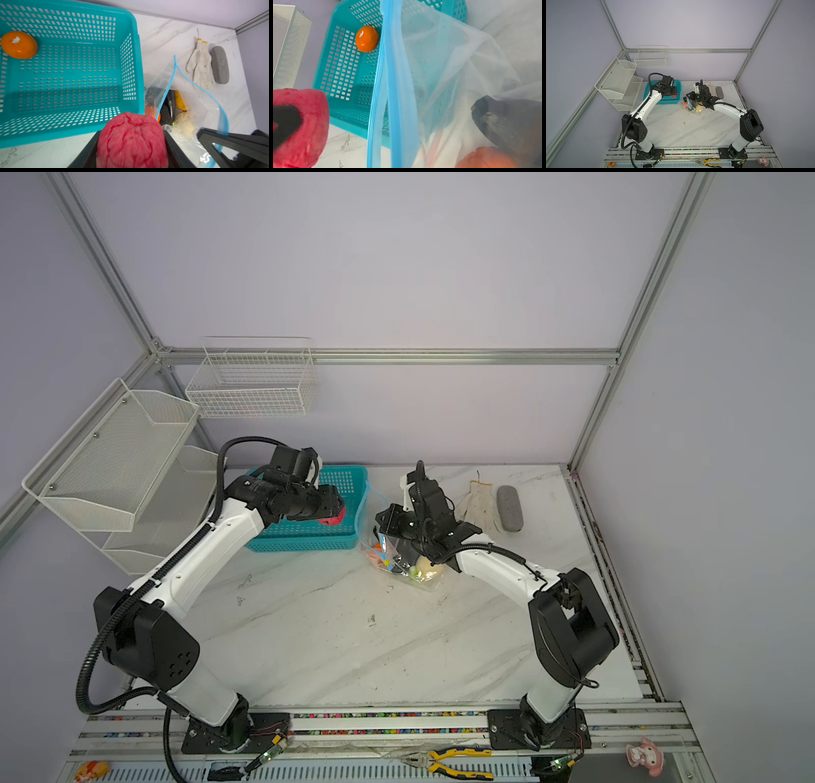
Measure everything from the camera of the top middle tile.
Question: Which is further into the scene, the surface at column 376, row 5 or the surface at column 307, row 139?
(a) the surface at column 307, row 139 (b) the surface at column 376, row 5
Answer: b

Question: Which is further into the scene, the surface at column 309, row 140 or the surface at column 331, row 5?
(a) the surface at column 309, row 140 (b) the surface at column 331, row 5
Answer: b

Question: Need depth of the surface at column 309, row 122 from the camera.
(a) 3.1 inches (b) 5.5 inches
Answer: b

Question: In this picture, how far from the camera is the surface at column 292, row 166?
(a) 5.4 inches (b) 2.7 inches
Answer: a

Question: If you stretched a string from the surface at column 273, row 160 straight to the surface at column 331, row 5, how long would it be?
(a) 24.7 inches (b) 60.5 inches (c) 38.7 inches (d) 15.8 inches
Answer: a

